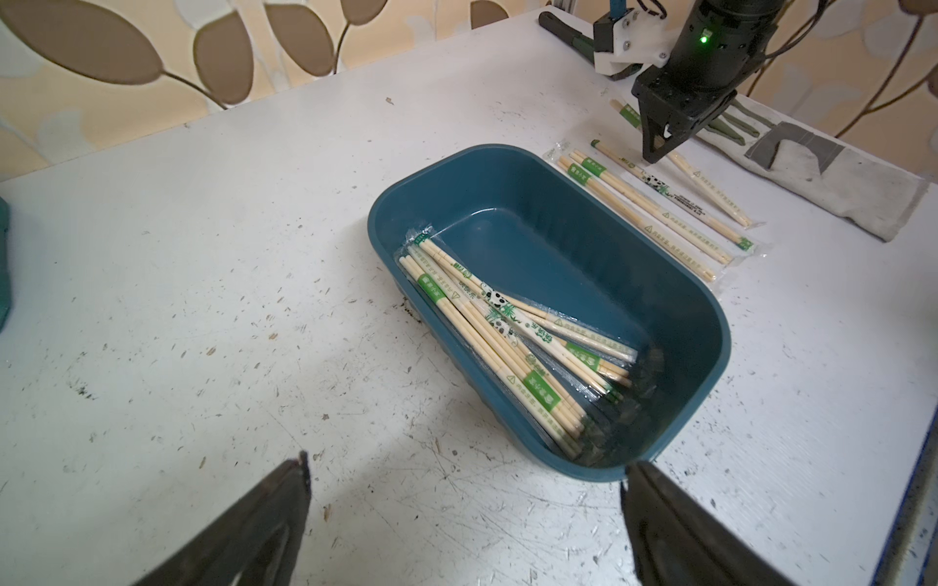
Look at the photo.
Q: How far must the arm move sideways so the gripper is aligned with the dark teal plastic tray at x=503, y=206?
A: The lateral shift required before the jaws line up with the dark teal plastic tray at x=503, y=206 is 0.037 metres to the right.
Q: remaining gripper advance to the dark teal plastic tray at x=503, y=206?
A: The axial distance from the jaws to the dark teal plastic tray at x=503, y=206 is 0.275 metres.
